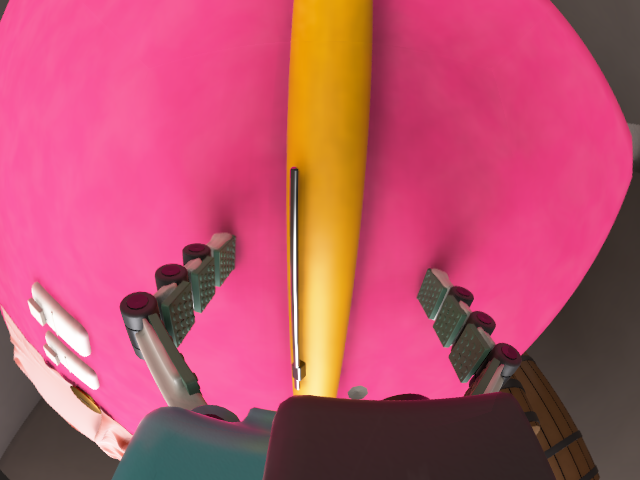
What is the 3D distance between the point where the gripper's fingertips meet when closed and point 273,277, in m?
0.036

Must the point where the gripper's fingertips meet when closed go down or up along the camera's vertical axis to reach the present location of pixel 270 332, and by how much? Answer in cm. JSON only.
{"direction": "down", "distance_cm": 4.8}

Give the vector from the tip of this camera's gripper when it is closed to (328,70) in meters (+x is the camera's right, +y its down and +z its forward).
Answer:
(-0.004, -0.080, -0.069)

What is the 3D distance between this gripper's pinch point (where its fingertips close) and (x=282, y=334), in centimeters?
6.3

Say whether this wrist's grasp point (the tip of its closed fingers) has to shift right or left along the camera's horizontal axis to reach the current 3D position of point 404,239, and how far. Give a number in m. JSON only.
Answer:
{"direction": "right", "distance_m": 0.042}

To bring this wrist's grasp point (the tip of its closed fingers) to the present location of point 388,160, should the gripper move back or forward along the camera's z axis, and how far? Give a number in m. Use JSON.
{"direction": "back", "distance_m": 0.024}

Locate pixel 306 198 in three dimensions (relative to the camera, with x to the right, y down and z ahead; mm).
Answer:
(-5, -17, 102)

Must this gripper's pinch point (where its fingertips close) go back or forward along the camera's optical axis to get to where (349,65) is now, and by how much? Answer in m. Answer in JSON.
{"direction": "back", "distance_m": 0.069}

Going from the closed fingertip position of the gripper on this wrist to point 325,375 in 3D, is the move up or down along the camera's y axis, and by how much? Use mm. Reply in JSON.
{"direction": "down", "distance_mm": 69}

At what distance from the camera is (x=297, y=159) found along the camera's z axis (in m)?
0.098

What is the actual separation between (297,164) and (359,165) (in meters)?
0.025

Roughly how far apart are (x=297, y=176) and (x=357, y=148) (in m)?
0.027

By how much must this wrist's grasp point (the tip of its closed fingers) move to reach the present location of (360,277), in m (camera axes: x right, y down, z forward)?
(0.017, 0.006, 0.002)

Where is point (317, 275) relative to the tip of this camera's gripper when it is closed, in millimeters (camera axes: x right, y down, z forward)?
(-8, -1, -34)

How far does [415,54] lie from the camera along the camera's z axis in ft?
0.335

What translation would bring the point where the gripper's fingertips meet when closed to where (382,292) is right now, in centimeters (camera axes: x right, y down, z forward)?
(3.2, 1.6, 0.6)

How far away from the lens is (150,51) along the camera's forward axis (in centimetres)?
10.0

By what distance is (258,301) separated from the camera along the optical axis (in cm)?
15.9

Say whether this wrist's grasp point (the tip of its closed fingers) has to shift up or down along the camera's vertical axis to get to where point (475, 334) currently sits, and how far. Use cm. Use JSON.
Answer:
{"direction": "down", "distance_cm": 2.3}

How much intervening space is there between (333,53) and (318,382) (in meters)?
0.178
